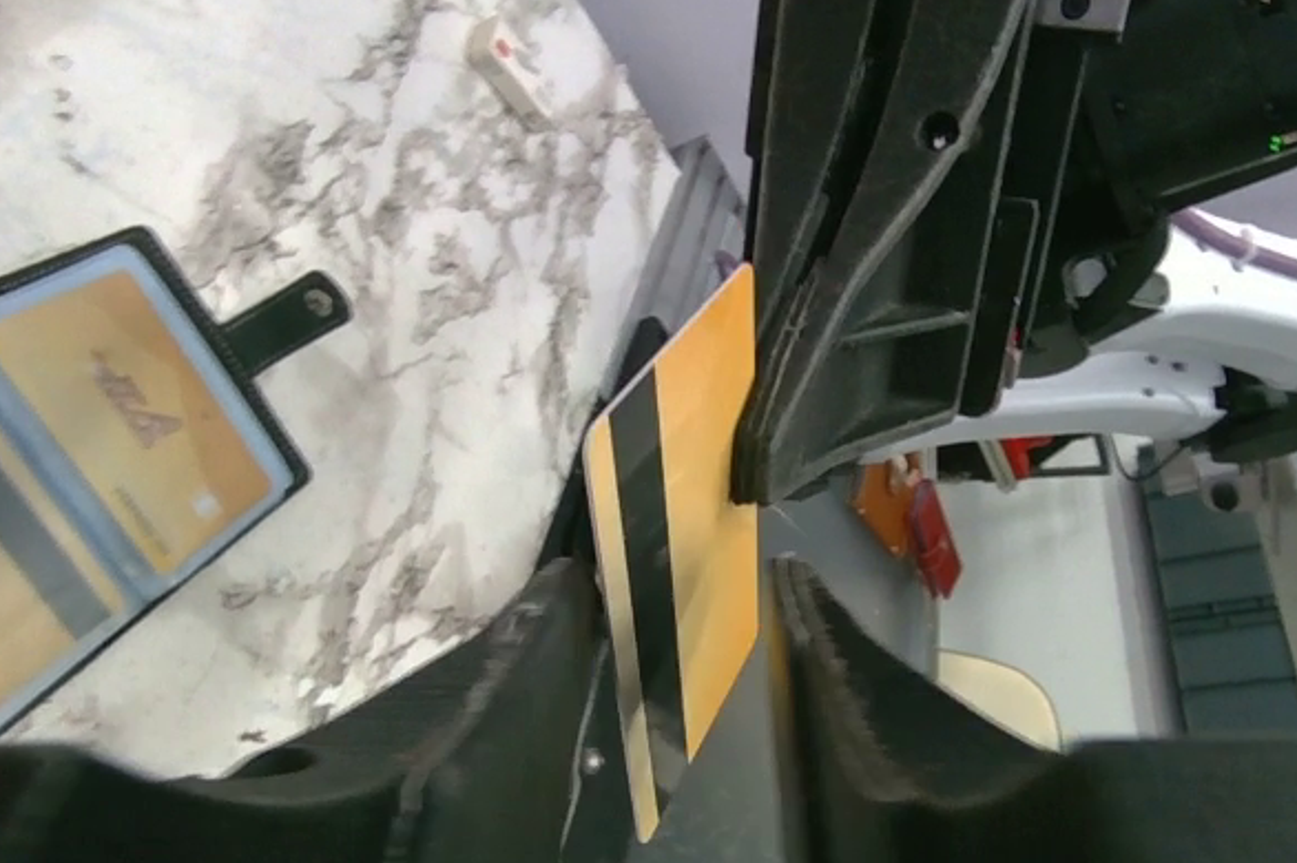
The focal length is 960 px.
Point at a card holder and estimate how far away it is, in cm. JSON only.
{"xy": [38, 452], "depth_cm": 27.1}
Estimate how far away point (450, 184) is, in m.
0.48
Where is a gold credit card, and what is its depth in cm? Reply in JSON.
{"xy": [82, 348], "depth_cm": 28.8}
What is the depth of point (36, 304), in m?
0.28
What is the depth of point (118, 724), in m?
0.28
